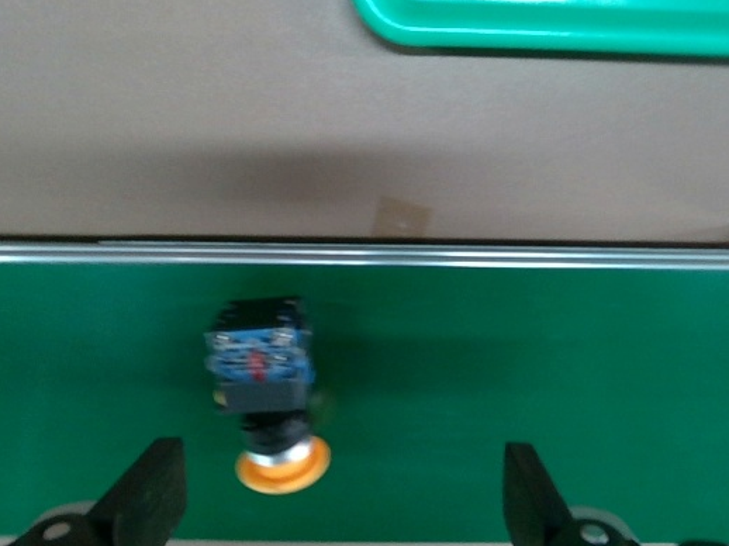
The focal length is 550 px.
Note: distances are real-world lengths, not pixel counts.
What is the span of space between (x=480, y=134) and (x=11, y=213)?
0.257 meters

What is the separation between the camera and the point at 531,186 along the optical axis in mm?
286

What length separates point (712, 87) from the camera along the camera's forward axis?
265 mm

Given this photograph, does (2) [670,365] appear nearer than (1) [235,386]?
No

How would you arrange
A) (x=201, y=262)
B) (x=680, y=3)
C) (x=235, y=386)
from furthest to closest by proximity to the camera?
(x=680, y=3), (x=201, y=262), (x=235, y=386)

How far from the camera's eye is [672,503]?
26.3 cm

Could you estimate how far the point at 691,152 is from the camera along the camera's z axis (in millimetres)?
276

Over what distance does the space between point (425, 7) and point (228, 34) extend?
0.097 m

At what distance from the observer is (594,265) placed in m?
0.225

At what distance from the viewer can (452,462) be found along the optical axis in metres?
0.259

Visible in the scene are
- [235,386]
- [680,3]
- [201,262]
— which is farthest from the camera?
[680,3]

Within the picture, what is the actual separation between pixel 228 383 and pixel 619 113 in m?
0.229

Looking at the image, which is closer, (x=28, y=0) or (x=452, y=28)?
(x=452, y=28)

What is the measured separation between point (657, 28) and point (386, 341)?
194 millimetres

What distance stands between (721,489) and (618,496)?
5.1 cm

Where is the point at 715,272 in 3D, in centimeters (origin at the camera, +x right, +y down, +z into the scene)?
(14.9, 0.0, 22.3)

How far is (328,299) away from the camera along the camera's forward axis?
233mm

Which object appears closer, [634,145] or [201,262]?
[201,262]

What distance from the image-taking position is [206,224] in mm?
299

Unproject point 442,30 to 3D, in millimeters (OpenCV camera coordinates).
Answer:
(35, -109, 239)

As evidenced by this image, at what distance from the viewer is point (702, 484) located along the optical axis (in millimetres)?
259

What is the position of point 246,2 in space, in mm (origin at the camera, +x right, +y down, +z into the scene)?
(-57, -132, 262)

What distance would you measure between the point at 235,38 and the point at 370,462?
0.216 meters
